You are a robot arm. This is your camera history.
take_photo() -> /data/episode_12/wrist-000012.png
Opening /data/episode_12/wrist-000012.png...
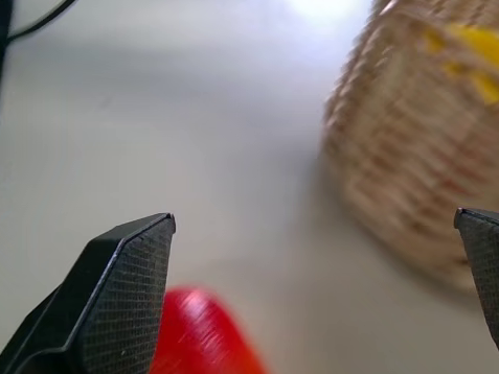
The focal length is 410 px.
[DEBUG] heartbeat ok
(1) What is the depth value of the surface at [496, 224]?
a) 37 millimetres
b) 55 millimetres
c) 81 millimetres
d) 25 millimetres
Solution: c)
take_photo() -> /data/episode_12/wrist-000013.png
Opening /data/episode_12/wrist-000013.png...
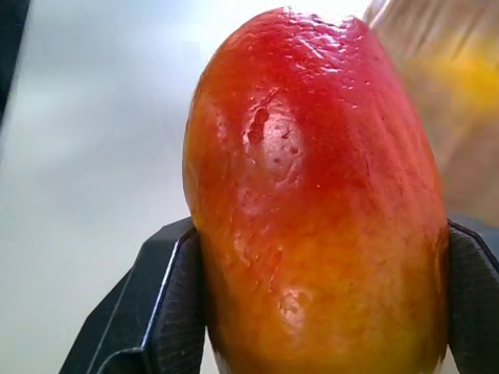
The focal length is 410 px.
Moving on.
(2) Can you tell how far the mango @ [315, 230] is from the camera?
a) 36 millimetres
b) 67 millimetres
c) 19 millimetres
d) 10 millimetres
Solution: b)
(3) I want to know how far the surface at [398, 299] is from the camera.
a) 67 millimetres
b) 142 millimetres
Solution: a)
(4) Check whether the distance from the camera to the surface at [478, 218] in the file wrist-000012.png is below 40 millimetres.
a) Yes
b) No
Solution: b)
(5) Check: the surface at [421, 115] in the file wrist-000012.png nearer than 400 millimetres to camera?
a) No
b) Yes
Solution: b)
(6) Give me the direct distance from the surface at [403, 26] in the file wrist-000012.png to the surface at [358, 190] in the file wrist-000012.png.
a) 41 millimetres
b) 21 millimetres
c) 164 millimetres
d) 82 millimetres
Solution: d)
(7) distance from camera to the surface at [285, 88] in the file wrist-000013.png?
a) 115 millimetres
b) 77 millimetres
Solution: b)
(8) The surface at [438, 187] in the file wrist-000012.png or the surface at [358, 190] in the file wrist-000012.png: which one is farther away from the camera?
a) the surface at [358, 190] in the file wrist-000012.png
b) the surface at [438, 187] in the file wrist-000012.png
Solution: a)
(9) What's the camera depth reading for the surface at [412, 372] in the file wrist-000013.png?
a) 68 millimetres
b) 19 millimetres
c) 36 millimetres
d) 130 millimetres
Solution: a)
